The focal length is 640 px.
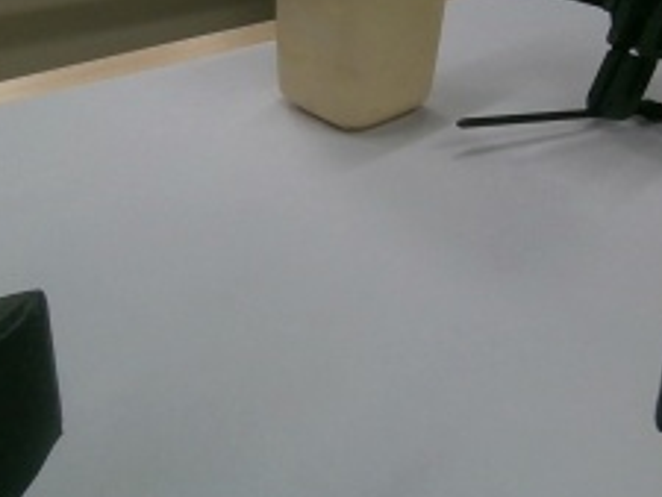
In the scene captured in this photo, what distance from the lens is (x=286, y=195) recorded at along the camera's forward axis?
1.111 feet

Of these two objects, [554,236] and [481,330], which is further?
[554,236]

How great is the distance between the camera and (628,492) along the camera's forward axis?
204mm

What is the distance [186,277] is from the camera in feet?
0.914

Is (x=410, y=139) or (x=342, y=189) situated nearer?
(x=342, y=189)

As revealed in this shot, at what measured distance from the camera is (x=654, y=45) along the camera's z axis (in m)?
0.388

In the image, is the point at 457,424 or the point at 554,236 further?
the point at 554,236

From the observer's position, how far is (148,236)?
0.994ft

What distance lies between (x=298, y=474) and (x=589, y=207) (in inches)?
8.83

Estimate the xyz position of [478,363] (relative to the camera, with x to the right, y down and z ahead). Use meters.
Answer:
(0.056, 0.044, 0.246)

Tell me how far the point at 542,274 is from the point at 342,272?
0.091m

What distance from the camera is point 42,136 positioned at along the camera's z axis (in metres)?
0.382

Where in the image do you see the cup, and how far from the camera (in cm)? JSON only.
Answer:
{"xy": [363, 19], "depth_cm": 35.8}

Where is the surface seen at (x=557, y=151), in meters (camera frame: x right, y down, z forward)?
(0.135, -0.058, 0.394)

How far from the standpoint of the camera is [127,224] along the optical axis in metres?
0.310

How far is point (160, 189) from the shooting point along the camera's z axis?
33.8 centimetres

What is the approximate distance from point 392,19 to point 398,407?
233 millimetres

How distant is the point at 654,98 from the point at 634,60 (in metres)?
0.079

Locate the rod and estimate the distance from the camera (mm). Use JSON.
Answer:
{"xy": [525, 119], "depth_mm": 402}
